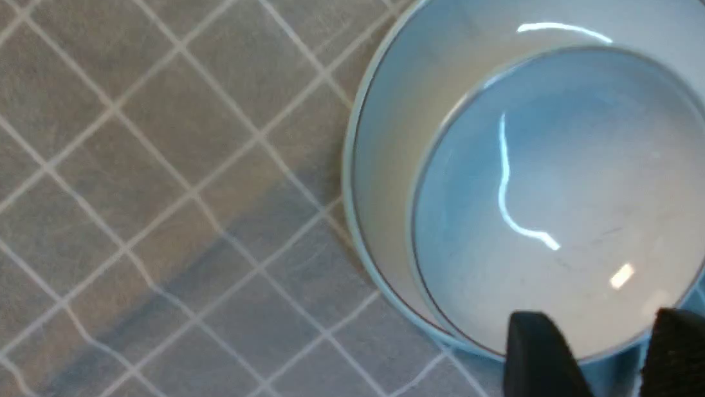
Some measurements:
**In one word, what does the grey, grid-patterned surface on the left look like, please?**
Tiles

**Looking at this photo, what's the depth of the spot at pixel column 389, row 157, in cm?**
25.1

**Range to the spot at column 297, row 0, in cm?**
25.1

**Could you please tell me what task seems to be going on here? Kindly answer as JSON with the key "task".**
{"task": "handling or stacking bowls"}

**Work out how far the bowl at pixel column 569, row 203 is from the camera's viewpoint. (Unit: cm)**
26.3

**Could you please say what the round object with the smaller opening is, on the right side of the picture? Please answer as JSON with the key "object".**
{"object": "bowl"}

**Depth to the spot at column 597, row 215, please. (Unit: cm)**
26.4

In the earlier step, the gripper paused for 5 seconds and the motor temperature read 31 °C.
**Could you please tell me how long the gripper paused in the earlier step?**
The gripper paused for 5 seconds.

